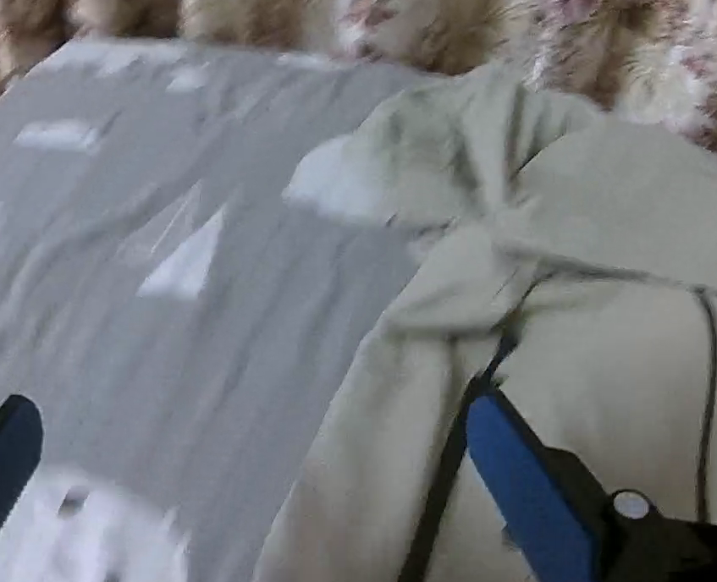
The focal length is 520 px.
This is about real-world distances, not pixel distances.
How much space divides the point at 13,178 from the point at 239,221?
0.570ft

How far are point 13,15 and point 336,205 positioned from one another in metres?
0.448

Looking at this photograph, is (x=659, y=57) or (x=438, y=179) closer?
(x=438, y=179)

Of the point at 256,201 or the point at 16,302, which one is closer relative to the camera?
the point at 16,302

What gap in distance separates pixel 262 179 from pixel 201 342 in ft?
0.480

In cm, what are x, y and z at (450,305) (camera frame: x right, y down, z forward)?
(4.7, 0.8, 26.3)

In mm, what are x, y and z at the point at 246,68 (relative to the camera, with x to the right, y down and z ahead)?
(-107, -224, 480)

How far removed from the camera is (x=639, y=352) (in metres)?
0.250

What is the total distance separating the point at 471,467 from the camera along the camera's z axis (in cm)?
23.4

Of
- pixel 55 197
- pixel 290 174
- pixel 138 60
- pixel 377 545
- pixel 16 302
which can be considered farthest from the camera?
pixel 138 60

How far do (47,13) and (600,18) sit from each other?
682 millimetres

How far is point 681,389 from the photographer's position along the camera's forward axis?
23.0 centimetres

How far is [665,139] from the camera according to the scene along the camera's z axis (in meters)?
0.328

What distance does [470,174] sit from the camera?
32.3 cm

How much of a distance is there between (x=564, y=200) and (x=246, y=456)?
24.5cm

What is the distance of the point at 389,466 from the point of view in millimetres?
199

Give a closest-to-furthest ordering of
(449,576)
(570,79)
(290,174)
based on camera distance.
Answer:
(449,576) → (290,174) → (570,79)

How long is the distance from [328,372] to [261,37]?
0.512 metres

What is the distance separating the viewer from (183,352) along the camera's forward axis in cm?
24.8

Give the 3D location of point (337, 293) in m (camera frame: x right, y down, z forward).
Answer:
(-0.012, 0.002, 0.296)

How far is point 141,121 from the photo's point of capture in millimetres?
384

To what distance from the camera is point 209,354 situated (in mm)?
251

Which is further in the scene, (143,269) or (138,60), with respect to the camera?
(138,60)
